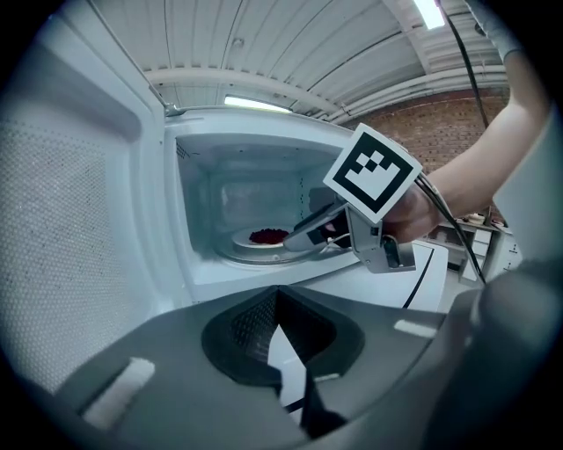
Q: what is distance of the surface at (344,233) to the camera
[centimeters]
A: About 16.9 cm.
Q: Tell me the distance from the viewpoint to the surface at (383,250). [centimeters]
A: About 13.4 cm.
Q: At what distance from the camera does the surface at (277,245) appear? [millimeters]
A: About 233 mm.
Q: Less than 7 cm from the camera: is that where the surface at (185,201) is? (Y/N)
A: N.
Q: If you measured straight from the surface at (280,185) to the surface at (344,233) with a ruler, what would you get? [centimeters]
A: About 30.0 cm.
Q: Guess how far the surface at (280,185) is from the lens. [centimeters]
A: About 42.4 cm.
